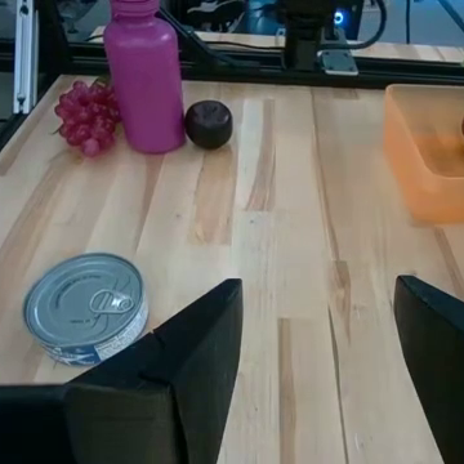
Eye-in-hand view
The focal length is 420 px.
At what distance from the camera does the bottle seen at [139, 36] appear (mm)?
407 mm.
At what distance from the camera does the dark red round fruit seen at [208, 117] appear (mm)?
480 mm.
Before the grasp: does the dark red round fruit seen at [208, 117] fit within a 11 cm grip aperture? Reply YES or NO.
YES.
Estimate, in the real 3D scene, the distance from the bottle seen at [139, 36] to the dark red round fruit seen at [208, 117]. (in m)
0.109 m.
